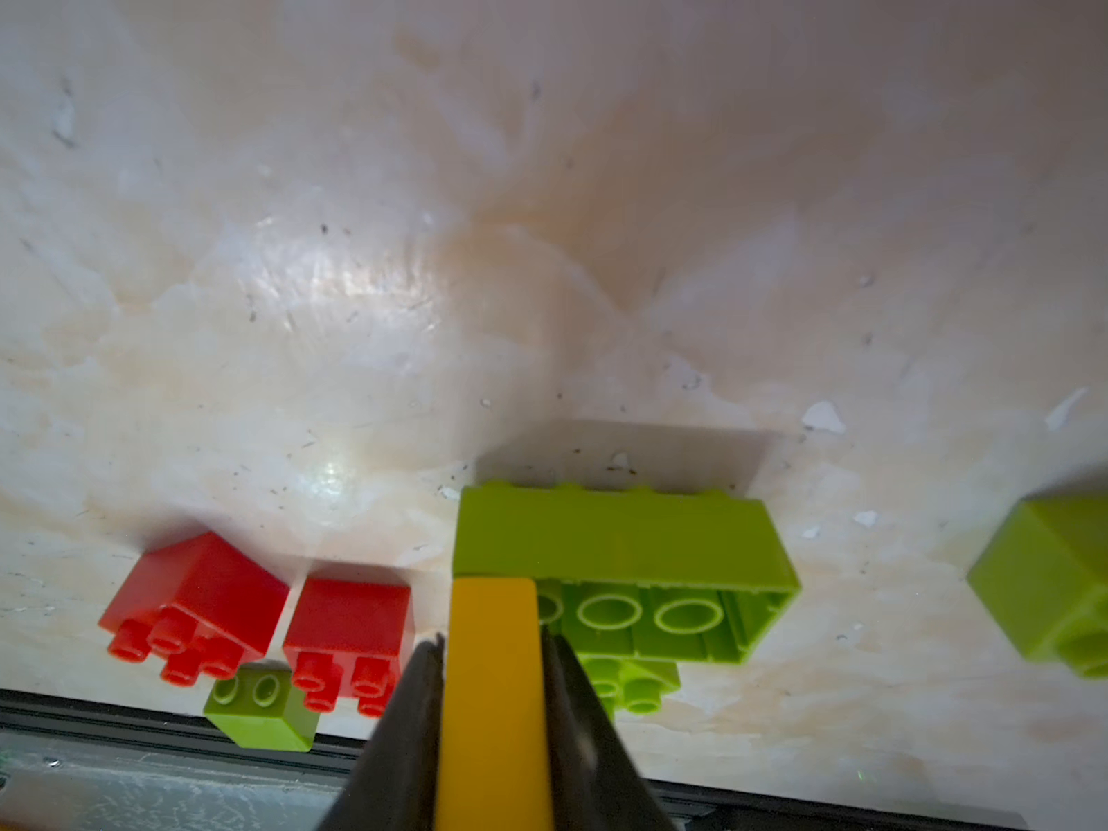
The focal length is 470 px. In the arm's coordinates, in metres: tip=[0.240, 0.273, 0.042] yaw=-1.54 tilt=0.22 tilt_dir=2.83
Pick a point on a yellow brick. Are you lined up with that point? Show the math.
Yellow brick: pixel (492, 727)
Spot straight below the gripper: (501, 535)
Error right in the image: about 0.002 m
Error up in the image: about 0.021 m, after correcting for the viewing angle (in raw pixels, the point is below the landing spot)
Image right, in the arm's axes = (cos(yaw), sin(yaw)) = (cos(-1.54), sin(-1.54)) = (0.031, -1.000)
Image up, in the arm's axes = (-sin(yaw), cos(yaw)) = (1.000, 0.031)
Move = error right * image right + error up * image up = 0.002 * (0.031, -1.000) + 0.021 * (1.000, 0.031) = (0.021, -0.001) m
New position = tip + move = (0.240, 0.273) + (0.021, -0.001) = (0.261, 0.272) m
Length of the move = sqrt(0.021^2 + (-0.001)^2) = 0.021 m
Lined up (within 0.02 m)? 0.021 >= 0.02, so no
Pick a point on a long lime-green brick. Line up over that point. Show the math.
Long lime-green brick: pixel (618, 539)
Spot straight below the gripper: (501, 535)
Error right in the image: about 0.024 m
Error up in the image: about 0.022 m
Image right, in the arm's axes = (cos(yaw), sin(yaw)) = (cos(-1.54), sin(-1.54)) = (0.031, -1.000)
Image up, in the arm's axes = (-sin(yaw), cos(yaw)) = (1.000, 0.031)
Move = error right * image right + error up * image up = 0.024 * (0.031, -1.000) + 0.022 * (1.000, 0.031) = (0.023, -0.023) m
New position = tip + move = (0.240, 0.273) + (0.023, -0.023) = (0.263, 0.250) m
Length of the move = sqrt(0.023^2 + (-0.023)^2) = 0.033 m
Lined up before moving (within 0.02 m)? 0.033 >= 0.02, so no
